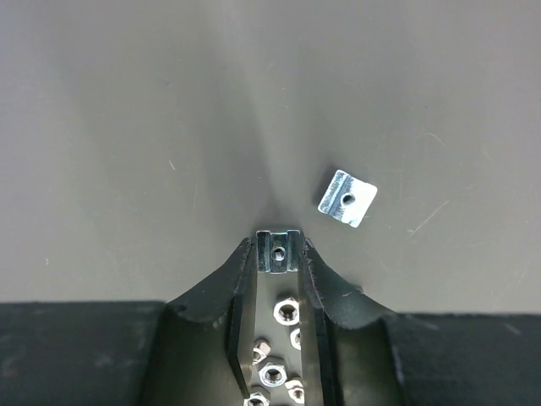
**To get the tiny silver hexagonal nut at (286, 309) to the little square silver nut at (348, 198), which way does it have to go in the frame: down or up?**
up

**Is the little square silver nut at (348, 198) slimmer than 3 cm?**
Yes.

